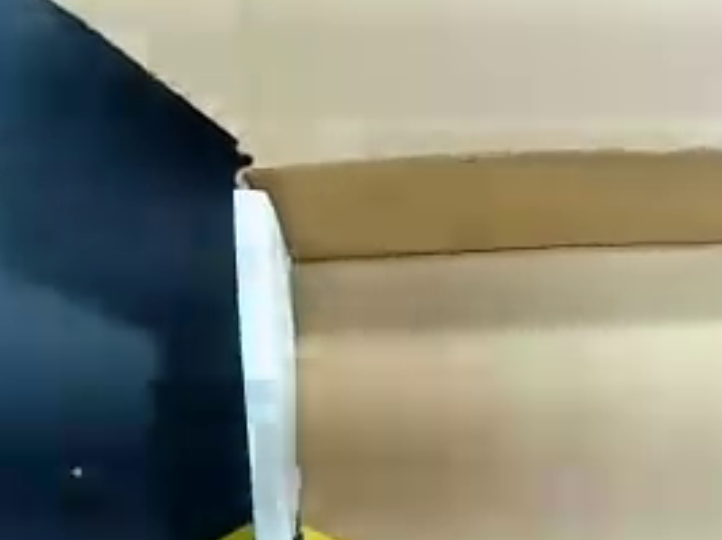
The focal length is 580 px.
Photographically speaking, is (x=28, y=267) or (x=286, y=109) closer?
(x=286, y=109)

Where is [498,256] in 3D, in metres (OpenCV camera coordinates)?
(0.029, -0.003, 0.121)

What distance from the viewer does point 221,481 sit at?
0.371 feet

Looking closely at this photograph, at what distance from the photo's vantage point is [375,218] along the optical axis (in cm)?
10.5

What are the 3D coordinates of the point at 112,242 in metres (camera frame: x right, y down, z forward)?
(-0.061, -0.008, 0.132)

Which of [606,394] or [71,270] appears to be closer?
[606,394]

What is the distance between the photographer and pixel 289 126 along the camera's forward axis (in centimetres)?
8.4

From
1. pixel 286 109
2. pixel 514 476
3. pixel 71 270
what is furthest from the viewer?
pixel 71 270

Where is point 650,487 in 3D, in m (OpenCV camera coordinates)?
(0.062, 0.043, 0.102)

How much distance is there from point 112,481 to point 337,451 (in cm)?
5.3

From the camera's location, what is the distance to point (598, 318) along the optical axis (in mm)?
114

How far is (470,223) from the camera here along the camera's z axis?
108 millimetres

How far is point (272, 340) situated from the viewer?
9.2 centimetres

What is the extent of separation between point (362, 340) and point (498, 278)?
0.032 meters

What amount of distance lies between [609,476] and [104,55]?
171 mm

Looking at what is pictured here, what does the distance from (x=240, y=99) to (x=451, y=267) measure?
59 mm

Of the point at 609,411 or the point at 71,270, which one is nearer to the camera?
the point at 609,411

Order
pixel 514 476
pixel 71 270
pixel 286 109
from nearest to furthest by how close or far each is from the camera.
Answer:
1. pixel 286 109
2. pixel 514 476
3. pixel 71 270

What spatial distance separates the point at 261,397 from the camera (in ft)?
0.295

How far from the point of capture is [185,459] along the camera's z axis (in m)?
0.115

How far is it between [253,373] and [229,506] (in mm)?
40

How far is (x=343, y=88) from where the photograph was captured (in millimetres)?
83

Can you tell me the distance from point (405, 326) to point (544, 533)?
5.2cm
